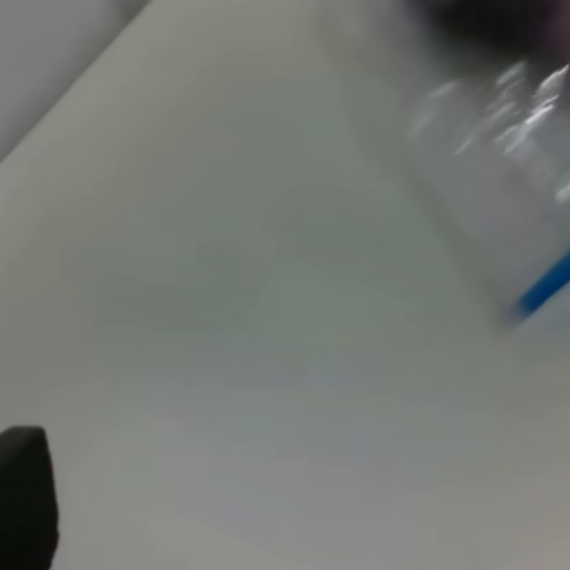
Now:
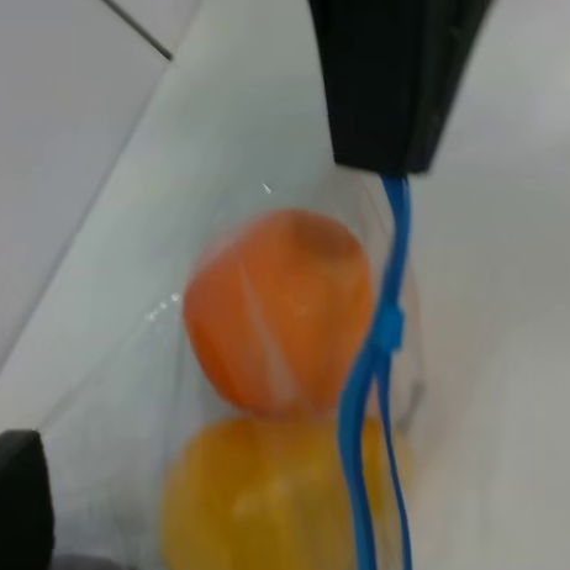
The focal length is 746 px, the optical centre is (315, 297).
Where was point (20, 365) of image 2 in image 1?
out of view
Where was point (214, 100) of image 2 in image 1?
out of view
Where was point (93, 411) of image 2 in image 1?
out of view
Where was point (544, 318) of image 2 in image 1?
out of view
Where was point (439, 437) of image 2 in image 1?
out of view
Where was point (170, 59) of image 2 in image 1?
out of view
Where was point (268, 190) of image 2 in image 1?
out of view
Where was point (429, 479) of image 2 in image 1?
out of view
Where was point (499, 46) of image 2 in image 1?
out of view
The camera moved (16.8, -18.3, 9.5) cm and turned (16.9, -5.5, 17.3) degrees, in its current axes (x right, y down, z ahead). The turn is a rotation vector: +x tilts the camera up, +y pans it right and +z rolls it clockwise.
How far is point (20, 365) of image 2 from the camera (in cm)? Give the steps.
In image 1: out of view, so can't triangulate
Estimated depth ≈ 48.1 cm
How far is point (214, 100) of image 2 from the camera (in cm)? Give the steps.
In image 1: out of view, so can't triangulate
Estimated depth ≈ 47.0 cm
